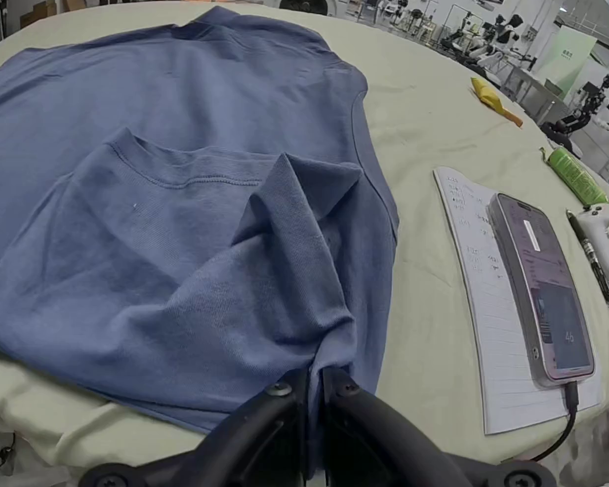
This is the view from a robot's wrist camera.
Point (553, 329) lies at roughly 13.7 centimeters from the camera.
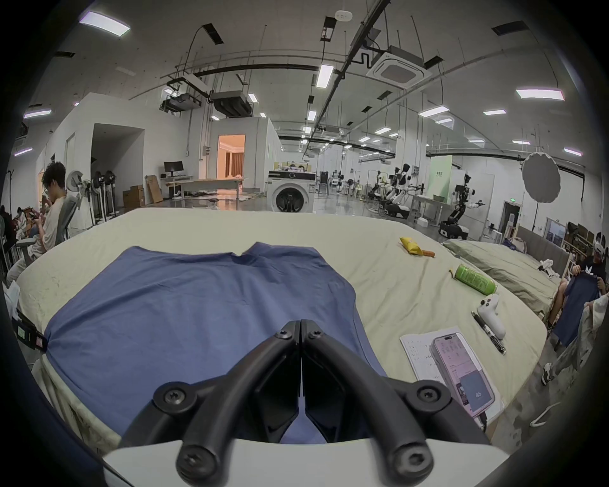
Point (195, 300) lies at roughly 30.7 centimeters from the camera.
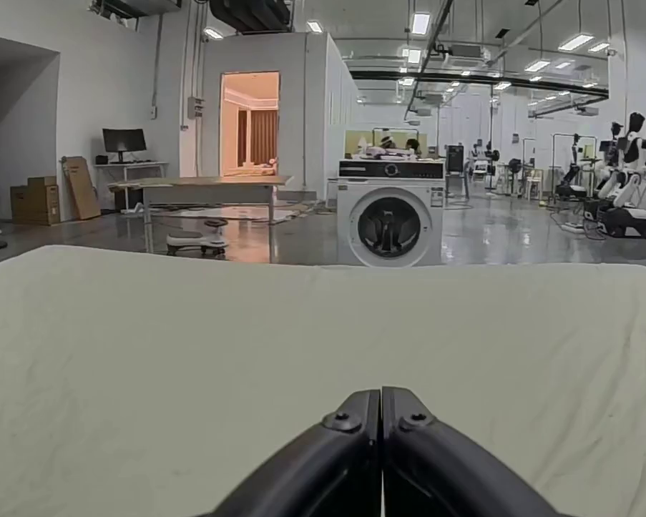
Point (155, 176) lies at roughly 669.7 centimeters from the camera.
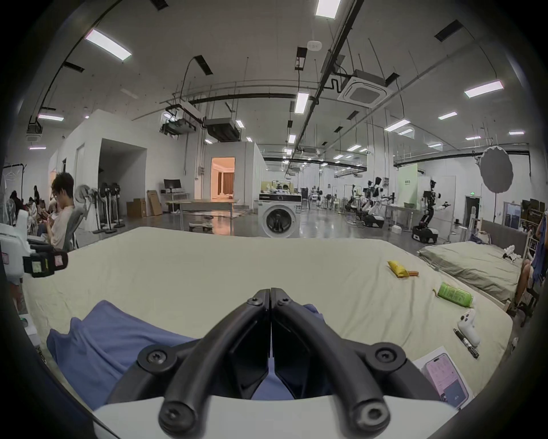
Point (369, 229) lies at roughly 428.6 centimeters from the camera.
